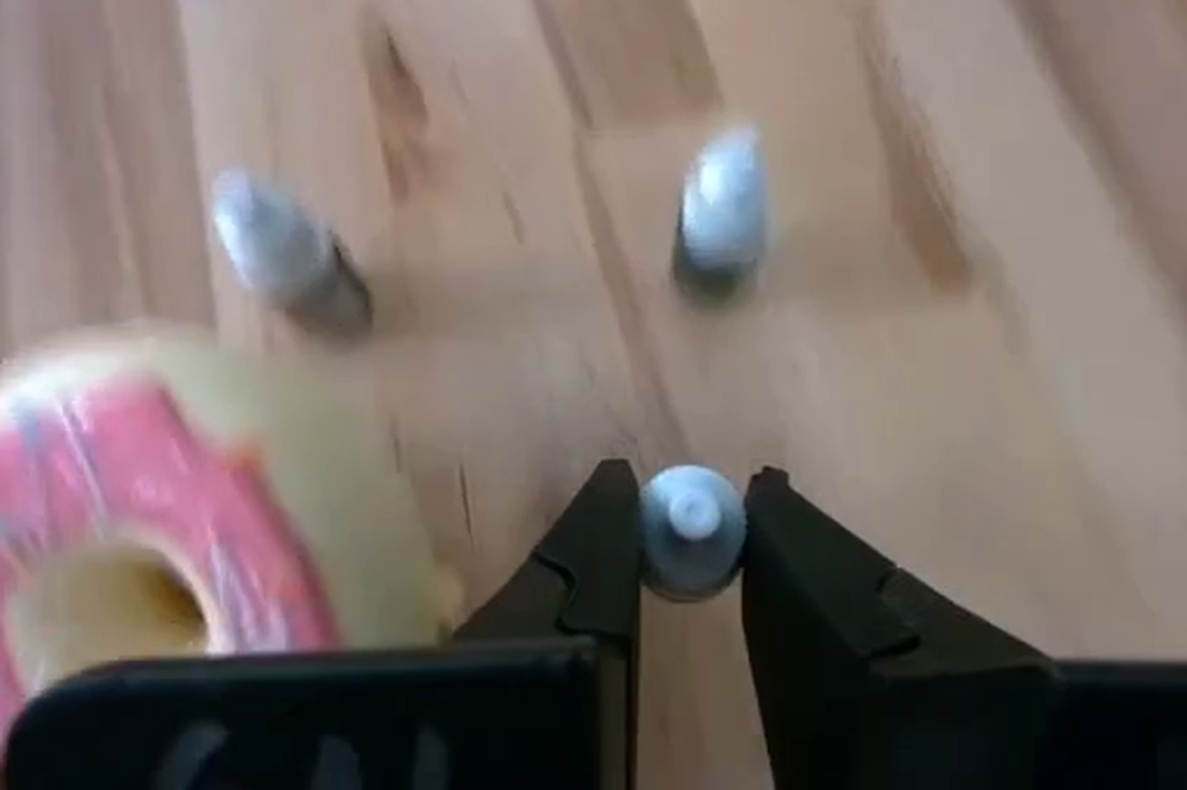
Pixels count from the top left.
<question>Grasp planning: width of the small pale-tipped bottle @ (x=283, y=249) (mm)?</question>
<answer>18 mm</answer>
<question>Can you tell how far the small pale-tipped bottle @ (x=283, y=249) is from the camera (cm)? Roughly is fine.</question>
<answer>14 cm</answer>
